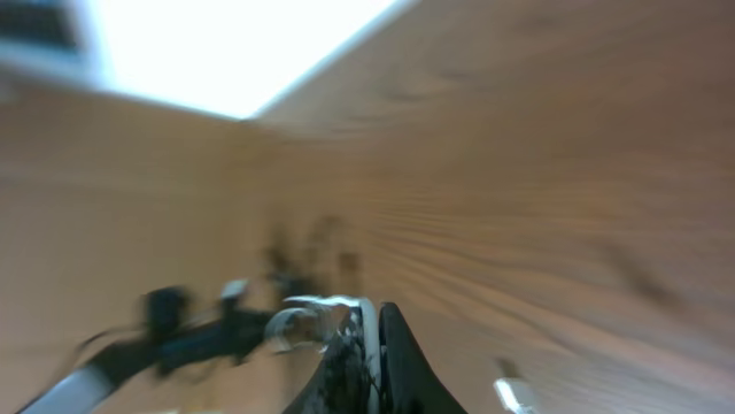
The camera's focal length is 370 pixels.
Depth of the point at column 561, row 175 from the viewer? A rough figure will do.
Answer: 26 cm.
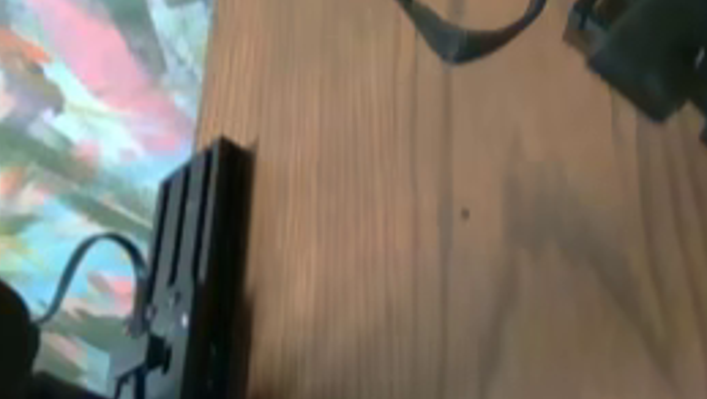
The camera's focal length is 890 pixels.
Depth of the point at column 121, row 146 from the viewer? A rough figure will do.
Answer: 106 cm.
